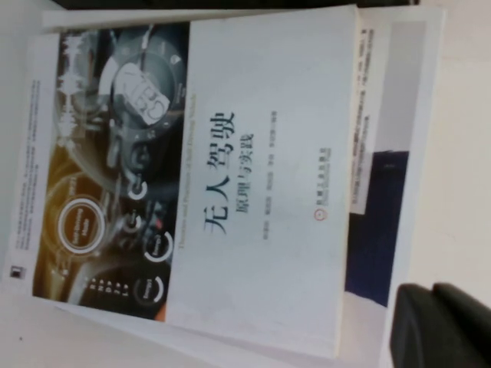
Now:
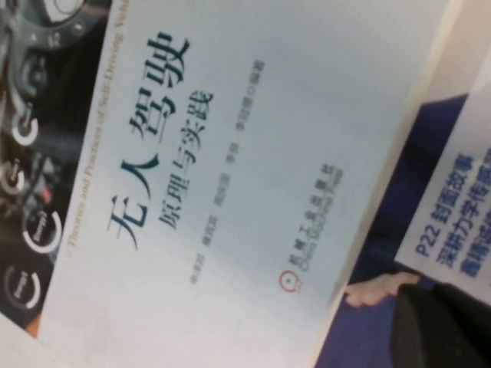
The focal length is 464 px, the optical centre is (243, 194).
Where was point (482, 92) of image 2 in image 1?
[297, 115]
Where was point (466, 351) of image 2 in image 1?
on the gripper
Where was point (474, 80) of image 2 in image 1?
[293, 111]
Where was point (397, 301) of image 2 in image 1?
on the gripper
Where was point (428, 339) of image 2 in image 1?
on the gripper
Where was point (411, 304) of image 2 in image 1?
on the gripper
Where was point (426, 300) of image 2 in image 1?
on the gripper
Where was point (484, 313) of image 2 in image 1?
on the gripper
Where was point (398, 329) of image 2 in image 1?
on the gripper
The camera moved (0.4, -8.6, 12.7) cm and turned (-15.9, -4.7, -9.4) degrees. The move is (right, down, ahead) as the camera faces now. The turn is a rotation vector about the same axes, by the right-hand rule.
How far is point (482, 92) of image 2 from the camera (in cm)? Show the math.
Match in image 1: (297, 115)
Lens distortion: small
With the camera's turn undone = (297, 115) rotated by (15.9, 4.7, 9.4) degrees = (368, -15)
Disparity in x = 368 - 482 = -114 px
Pixels from centre = 368 - 243 = 125 px
Depth = (focal length × move right - pixels from centre × move ahead) / disparity = (464 × 0.4 - 125 × 12.7) / (-114) = (185.6 - 1587.5) / (-114) = -1401.9 / (-114) = 12.3 cm
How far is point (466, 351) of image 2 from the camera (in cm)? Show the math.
Match in image 1: it moves with the camera, so can't triangulate
Estimated depth ≈ 8.4 cm
